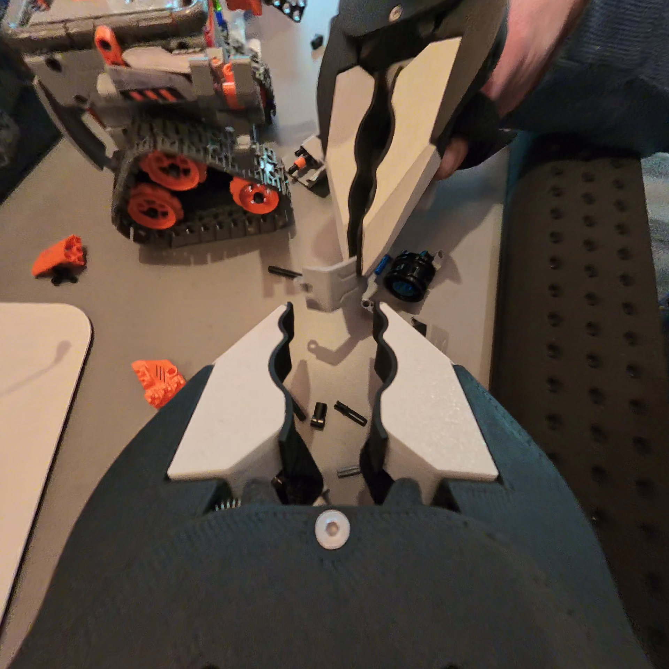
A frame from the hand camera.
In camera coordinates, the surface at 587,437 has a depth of 6.2 in.
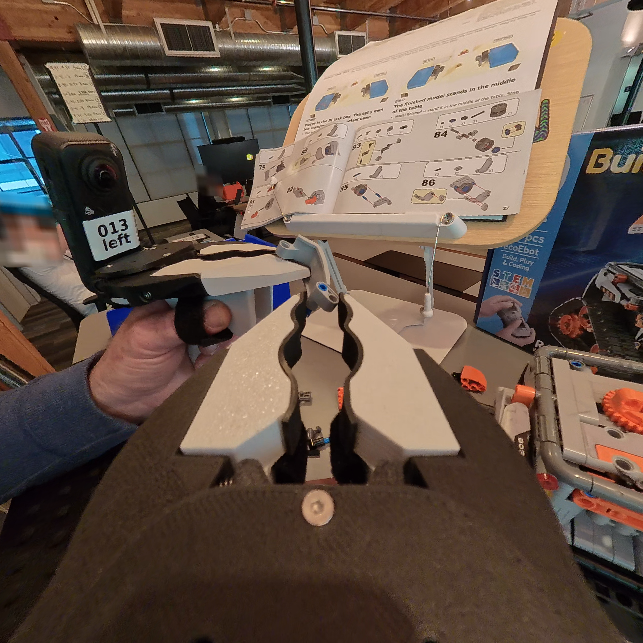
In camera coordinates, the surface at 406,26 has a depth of 196.0 in.
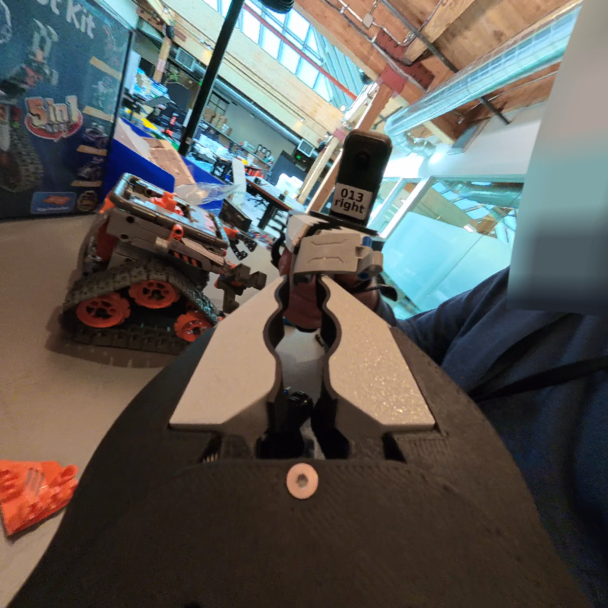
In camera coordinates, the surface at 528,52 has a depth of 68.6 in.
